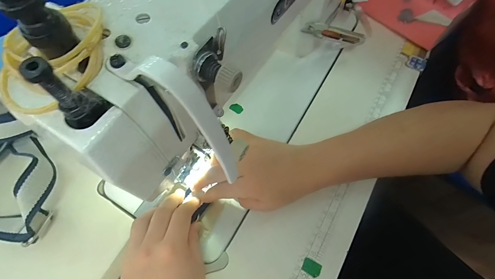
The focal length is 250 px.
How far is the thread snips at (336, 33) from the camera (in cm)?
37.0
